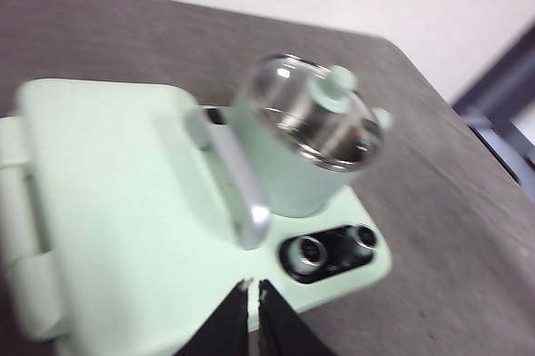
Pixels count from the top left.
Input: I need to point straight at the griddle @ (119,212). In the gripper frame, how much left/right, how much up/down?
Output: 0.102m to the left; 0.052m down
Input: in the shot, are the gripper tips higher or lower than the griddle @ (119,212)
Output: lower
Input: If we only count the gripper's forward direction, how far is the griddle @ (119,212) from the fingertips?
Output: 0.185m
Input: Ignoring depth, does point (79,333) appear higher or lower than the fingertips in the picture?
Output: lower
